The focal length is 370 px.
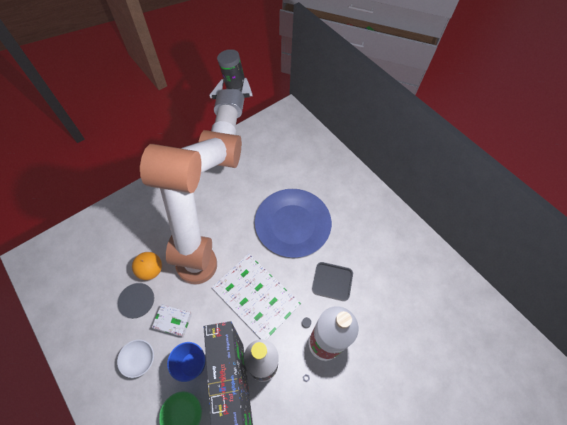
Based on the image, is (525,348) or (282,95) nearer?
(525,348)

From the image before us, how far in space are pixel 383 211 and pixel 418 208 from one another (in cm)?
10.6

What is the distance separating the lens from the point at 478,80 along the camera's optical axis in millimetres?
2426

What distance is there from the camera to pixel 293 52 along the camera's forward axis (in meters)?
1.253

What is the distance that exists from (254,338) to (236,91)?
0.699 meters

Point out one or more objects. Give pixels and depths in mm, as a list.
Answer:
- coaster (135, 300): 1034 mm
- bottle (333, 333): 749 mm
- book (256, 297): 1039 mm
- box (171, 320): 989 mm

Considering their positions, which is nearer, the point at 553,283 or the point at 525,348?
the point at 553,283

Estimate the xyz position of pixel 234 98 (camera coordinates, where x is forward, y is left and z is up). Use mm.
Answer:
(1059, 139, 326)

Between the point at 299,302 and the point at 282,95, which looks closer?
the point at 299,302

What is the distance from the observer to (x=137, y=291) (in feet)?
3.431

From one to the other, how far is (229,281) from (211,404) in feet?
1.438

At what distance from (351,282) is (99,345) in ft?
2.313

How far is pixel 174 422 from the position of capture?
0.898 meters

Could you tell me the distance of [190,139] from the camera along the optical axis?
84.56 inches

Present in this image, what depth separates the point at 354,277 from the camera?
1.084 meters

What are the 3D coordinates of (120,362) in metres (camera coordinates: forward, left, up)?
(0.947, 0.417, -0.385)

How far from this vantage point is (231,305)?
40.43 inches

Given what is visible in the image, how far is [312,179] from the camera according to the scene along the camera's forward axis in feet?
4.067
